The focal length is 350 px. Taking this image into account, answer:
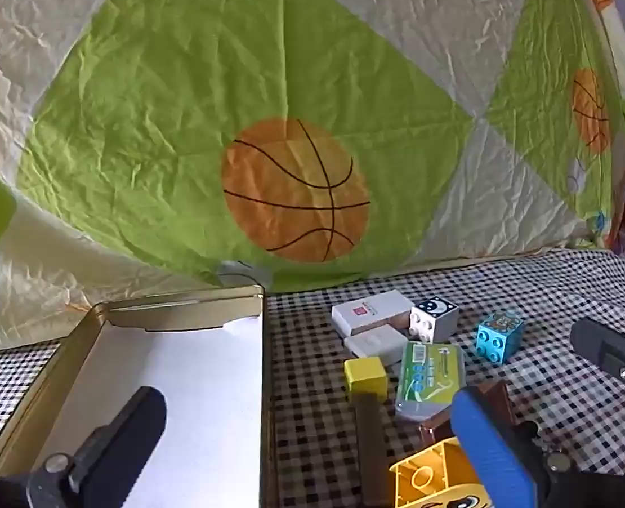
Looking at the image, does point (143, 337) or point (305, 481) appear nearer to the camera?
point (305, 481)

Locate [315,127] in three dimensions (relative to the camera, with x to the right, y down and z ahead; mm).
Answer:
(3, -128, 330)

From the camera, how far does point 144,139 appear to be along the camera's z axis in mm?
287

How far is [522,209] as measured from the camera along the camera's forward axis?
17.26 inches

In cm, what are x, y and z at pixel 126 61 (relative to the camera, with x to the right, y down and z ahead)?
(-17.3, -18.8, 25.4)

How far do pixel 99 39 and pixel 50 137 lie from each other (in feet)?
0.353

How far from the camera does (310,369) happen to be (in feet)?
0.945

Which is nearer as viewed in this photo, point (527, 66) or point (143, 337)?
point (143, 337)

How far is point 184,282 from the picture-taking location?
0.376m

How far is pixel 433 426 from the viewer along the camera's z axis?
0.173 m

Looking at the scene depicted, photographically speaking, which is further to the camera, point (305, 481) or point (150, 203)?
point (150, 203)

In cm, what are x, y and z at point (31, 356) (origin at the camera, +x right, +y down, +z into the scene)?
(-34.7, 11.5, 30.5)

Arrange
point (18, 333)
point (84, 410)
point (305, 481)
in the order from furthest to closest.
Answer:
point (18, 333) → point (84, 410) → point (305, 481)

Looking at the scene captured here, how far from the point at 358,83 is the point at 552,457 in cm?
35.2

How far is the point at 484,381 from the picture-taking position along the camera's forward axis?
25.0cm

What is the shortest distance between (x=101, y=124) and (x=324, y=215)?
0.812 ft

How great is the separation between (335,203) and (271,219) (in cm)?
7.1

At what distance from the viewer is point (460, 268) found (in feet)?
1.481

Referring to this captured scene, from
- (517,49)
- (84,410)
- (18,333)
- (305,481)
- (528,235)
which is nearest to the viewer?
(305,481)

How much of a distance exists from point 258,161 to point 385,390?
0.776ft

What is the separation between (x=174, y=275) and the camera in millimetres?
368

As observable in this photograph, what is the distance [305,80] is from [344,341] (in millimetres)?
253

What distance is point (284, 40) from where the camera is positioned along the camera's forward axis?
293 mm
